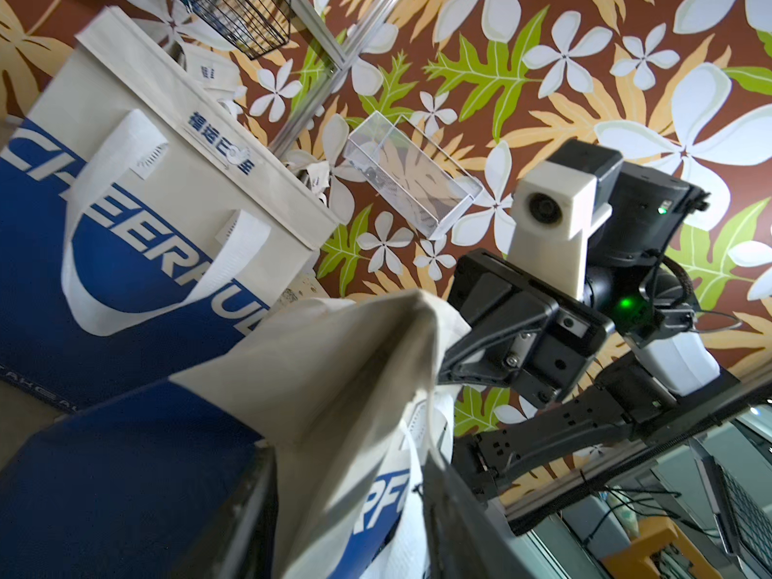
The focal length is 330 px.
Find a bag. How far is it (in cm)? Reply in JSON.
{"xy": [81, 294], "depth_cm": 23.1}
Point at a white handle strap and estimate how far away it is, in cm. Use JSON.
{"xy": [132, 147], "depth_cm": 20.8}
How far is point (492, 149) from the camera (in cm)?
70.4
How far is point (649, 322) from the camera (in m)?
0.268
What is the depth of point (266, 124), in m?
0.826
